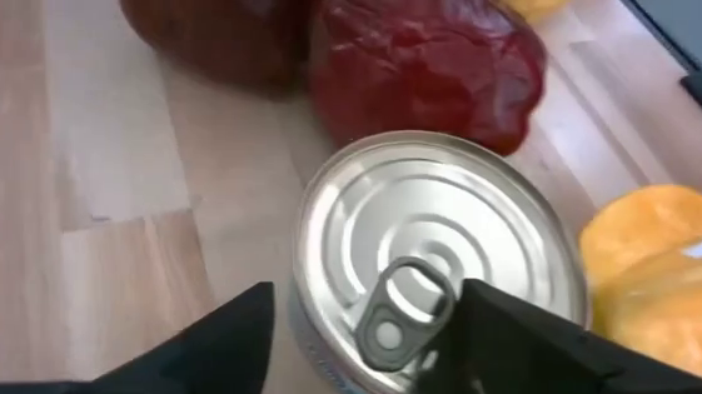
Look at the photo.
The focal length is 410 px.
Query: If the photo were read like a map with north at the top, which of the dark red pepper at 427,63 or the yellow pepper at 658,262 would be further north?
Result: the dark red pepper
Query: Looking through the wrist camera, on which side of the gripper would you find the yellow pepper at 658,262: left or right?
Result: right
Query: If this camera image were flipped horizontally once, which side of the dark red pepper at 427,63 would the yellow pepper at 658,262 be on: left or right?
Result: left
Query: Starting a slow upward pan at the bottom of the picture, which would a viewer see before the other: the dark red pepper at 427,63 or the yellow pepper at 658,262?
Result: the yellow pepper
